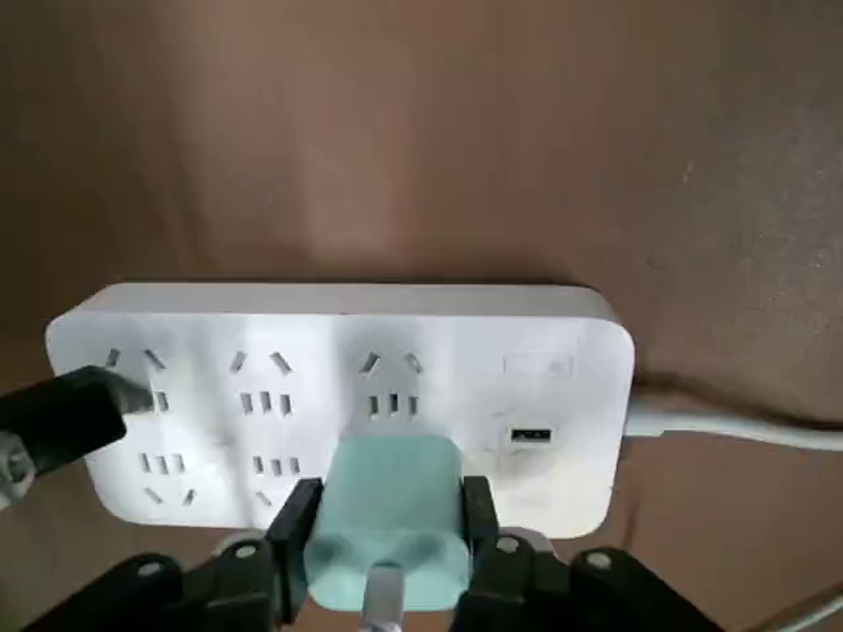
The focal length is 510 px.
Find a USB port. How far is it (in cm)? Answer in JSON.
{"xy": [524, 435], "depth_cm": 16.2}
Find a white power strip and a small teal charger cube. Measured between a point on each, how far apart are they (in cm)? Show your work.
White power strip: at (258, 374), depth ≈ 15.8 cm
Small teal charger cube: at (390, 507), depth ≈ 13.2 cm
Offset in the image plane ≈ 5.3 cm
Depth offset = 15.8 - 13.2 = 2.6 cm
Straight-line distance = sqrt(offset in the image plane^2 + depth offset^2) = sqrt(5.3^2 + 2.6^2) = 5.9 cm
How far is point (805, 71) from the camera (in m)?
0.143
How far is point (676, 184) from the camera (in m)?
0.157
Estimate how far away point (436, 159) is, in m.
0.156
